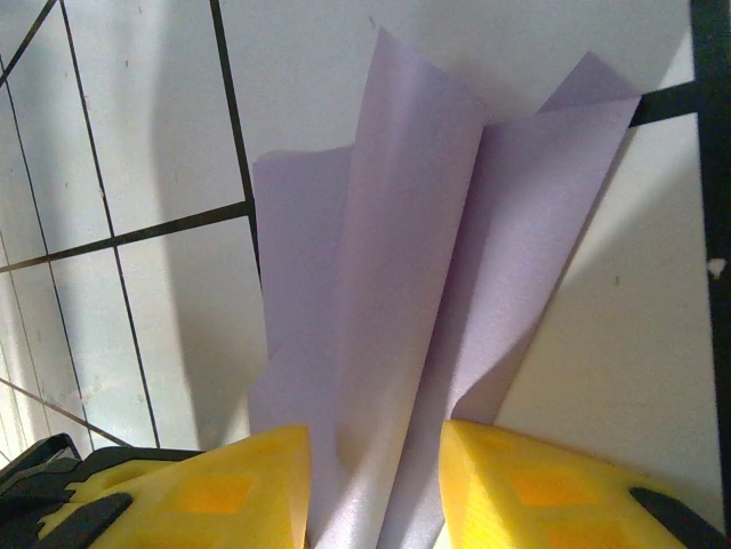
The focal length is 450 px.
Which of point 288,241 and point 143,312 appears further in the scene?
point 143,312

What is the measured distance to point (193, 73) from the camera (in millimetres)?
128

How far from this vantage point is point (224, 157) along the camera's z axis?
12.6 centimetres

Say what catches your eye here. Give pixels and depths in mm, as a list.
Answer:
- creased paper sheet (390,286): 87 mm

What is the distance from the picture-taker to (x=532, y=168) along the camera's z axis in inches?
2.83

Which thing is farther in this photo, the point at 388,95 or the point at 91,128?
the point at 91,128

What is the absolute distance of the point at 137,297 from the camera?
18.3 centimetres

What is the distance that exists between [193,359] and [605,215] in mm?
140

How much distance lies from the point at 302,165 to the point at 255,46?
0.105 feet

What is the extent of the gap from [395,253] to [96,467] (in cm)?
12.0

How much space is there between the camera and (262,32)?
4.18 inches

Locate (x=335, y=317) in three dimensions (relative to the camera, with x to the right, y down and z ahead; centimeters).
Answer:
(-0.7, 0.9, 10.6)

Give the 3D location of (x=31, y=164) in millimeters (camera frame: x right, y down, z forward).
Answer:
(-180, -62, 241)

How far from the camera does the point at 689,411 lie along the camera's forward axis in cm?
6.4

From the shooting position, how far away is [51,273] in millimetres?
255

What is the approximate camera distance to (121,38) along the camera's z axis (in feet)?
0.49

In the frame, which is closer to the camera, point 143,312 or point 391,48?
point 391,48
